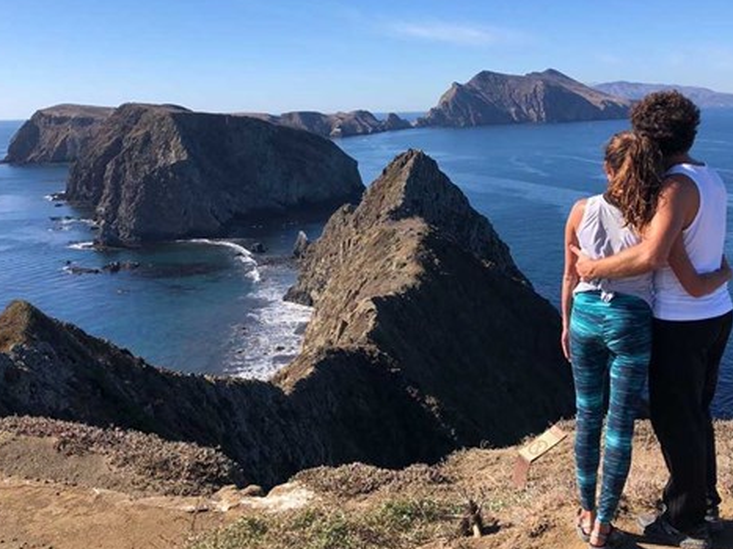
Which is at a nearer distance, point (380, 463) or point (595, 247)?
point (595, 247)

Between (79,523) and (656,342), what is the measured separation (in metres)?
8.62

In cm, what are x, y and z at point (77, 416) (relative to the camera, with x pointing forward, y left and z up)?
(1897, 756, -371)

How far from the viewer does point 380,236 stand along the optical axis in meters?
47.1

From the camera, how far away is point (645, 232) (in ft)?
17.2

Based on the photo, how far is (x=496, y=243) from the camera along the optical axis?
184ft

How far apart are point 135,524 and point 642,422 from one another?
35.4 ft

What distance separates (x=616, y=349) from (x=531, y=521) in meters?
2.25

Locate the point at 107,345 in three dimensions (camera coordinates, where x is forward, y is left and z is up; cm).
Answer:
(2278, 820, -225)

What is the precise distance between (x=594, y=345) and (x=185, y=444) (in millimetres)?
11324

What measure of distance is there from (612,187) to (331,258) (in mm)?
56498

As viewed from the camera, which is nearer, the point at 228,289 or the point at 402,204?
the point at 402,204

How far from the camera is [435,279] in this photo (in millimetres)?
37534

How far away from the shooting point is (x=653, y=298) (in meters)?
5.41

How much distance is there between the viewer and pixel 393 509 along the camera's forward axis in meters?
7.64

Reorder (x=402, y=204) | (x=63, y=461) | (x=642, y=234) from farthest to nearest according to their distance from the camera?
1. (x=402, y=204)
2. (x=63, y=461)
3. (x=642, y=234)

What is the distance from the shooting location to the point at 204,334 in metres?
56.3

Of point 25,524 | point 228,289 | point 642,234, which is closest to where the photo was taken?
point 642,234

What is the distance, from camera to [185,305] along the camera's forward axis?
213ft

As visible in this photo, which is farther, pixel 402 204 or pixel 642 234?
pixel 402 204

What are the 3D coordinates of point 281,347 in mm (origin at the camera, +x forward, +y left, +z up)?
(52635, 6230, -5356)

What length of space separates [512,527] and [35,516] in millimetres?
7629

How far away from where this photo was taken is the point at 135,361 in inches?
880
